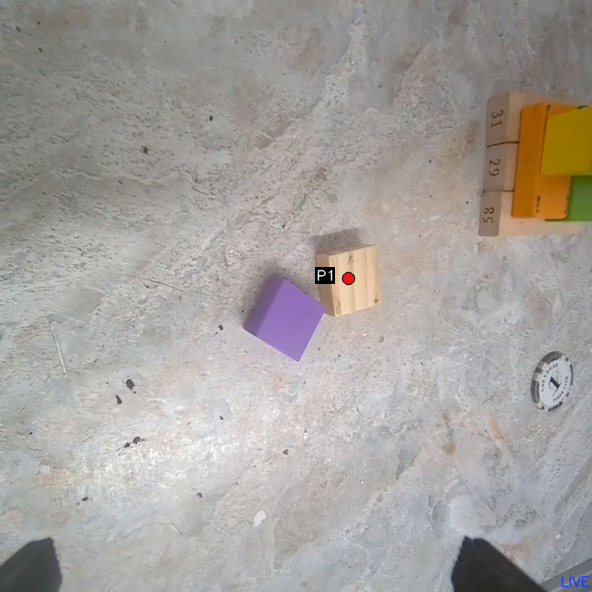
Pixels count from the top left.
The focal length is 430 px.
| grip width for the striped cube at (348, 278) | 33 millimeters |
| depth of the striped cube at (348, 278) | 223 millimeters |
